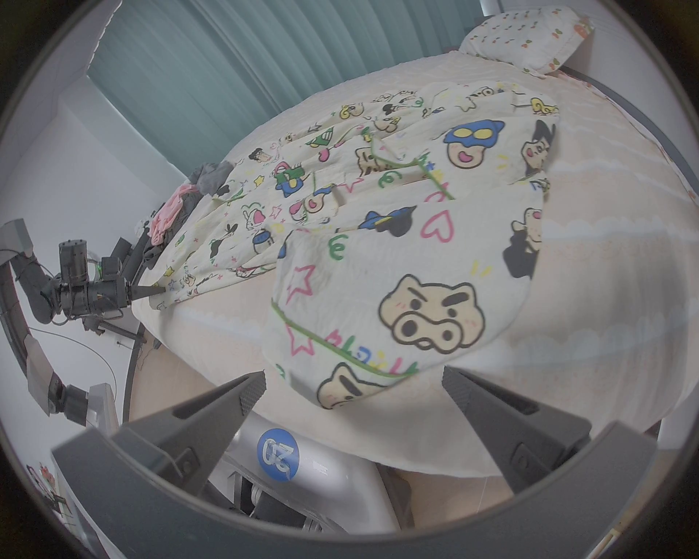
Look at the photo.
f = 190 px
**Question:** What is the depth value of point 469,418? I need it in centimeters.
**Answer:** 6.1 centimeters.

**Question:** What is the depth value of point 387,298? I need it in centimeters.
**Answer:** 10.1 centimeters.

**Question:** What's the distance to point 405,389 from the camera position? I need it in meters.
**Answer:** 0.087 meters.

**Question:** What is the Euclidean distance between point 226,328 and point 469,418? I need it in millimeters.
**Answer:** 206 millimeters.

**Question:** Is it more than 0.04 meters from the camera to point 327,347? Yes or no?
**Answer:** Yes.

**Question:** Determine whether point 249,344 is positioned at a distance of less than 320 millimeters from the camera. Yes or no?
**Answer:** Yes.

